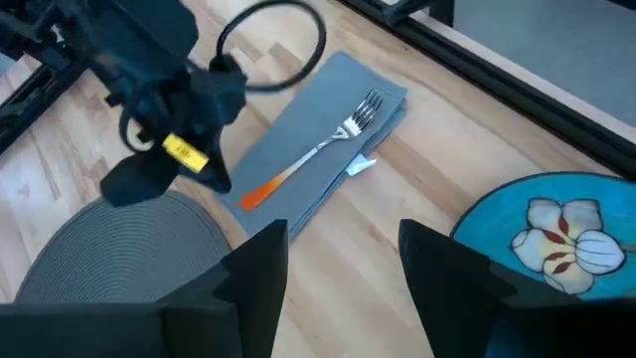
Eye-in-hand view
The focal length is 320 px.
- the spot at pixel (309, 83) depth (millimetres): 411
- farthest of the grey rectangular cloth napkin at (320, 149) and the teal floral plate at (556, 231): grey rectangular cloth napkin
- distance camera to the spot at pixel (227, 277) (millimetres): 66
- 3D dist the spot at pixel (322, 74) to the spot at pixel (355, 18) (millimetres): 94
- estimated 3D distance, the teal floral plate at (556, 231) to the spot at pixel (309, 83) (millimetres): 305
- closer to viewer the spot at pixel (355, 18) vs the spot at pixel (473, 247): spot at pixel (473, 247)
- the spot at pixel (508, 306) depth (millimetres): 56
- line length the grey rectangular cloth napkin at (320, 149) to the spot at pixel (508, 306) (millimetres): 325
